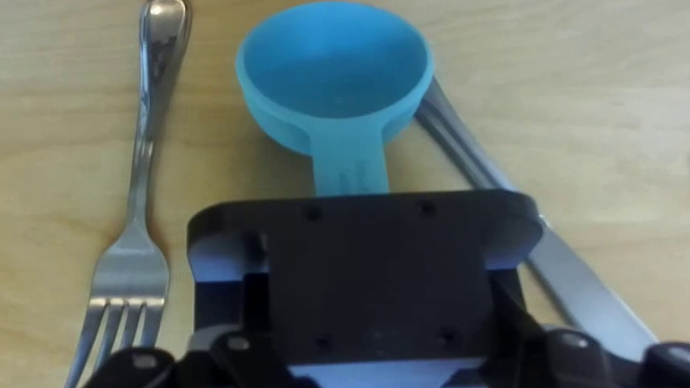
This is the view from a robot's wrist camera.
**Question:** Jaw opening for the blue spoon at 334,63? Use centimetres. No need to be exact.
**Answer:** 7

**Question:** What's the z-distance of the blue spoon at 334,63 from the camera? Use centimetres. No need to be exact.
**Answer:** 24

